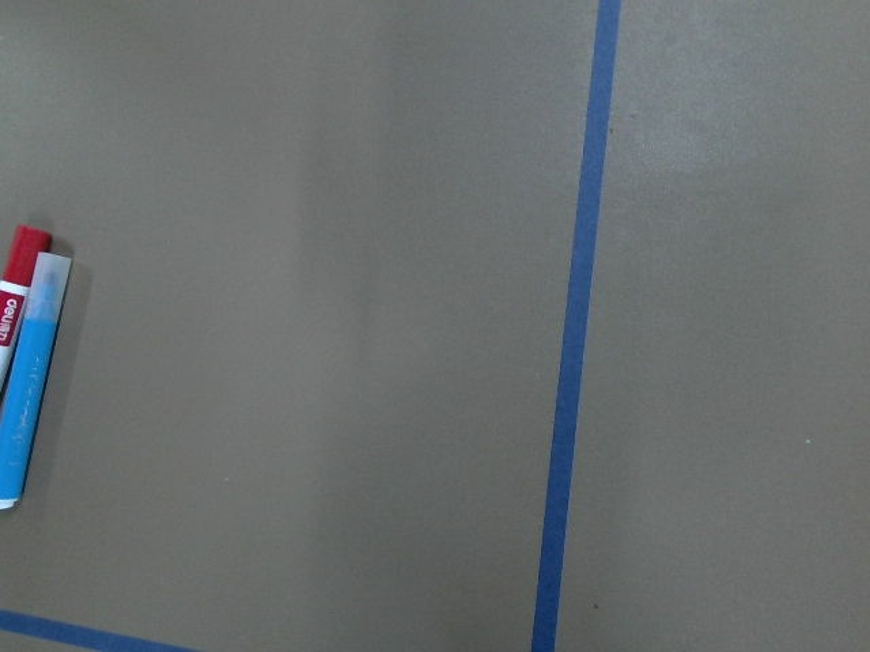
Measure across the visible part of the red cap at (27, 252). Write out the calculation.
Real size ≈ 3.1 cm
Endpoints: (19, 284), (35, 228)
Size in the image = √((35 - 19)² + (284 - 228)²) = 58 px
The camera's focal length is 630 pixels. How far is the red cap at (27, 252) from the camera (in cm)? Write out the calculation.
Distance = focal length · real size / size in the image = 630 · 3.1 / 58 = 33.7 cm
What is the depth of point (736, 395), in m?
0.276
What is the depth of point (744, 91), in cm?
28.8
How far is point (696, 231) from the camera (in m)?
0.285
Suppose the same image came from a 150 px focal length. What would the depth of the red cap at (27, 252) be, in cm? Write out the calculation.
Distance = focal length · real size / size in the image = 150 · 3.1 / 58 = 8.0 cm
